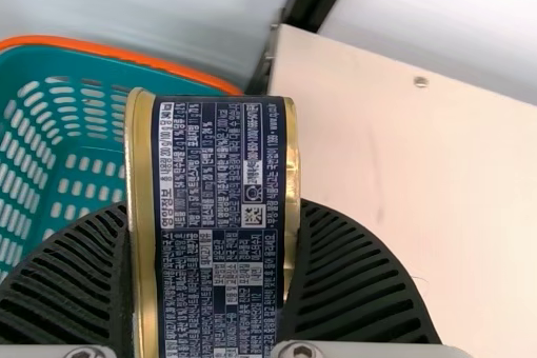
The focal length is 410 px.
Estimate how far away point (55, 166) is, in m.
0.554
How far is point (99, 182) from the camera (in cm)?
57.3
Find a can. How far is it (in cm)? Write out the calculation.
Pixel: (223, 237)
Opposite edges: (132, 238), (296, 230)
Span in pixels = sqrt((296 - 132)**2 + (238 - 230)**2) = 164 px
Real span ~ 4.6 cm
Distance from the camera = focal length * real span / span in pixels = 410 * 4.6 / 164 = 11.5 cm
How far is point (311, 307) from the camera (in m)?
0.089
